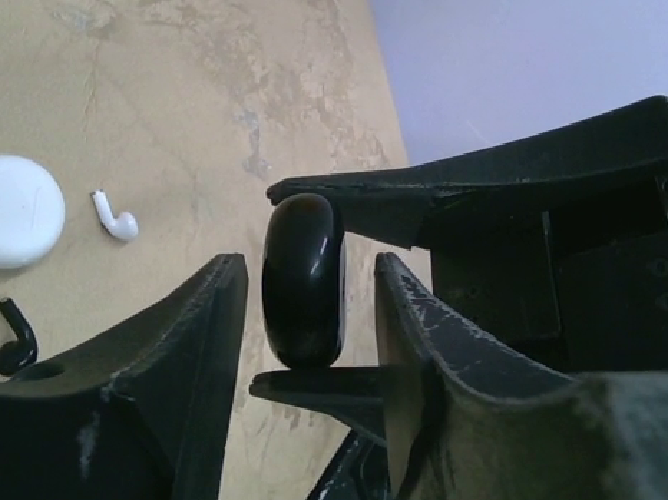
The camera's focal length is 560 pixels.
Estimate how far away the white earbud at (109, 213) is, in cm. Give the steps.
Actual span: about 3.3 cm
Opposite edges: (90, 194), (134, 238)
Span in pixels = sqrt((134 - 90)^2 + (238 - 194)^2) = 62 px
Distance from the camera = focal length * actual span / span in pixels = 560 * 3.3 / 62 = 29.8 cm
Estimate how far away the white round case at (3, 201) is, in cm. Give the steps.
Actual span: about 4.9 cm
Opposite edges: (3, 155), (3, 270)
Span in pixels = 270 - 155 = 115 px
Distance from the camera = focal length * actual span / span in pixels = 560 * 4.9 / 115 = 23.9 cm
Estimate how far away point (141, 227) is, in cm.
32.1
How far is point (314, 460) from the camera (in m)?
0.43
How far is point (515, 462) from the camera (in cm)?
4.5
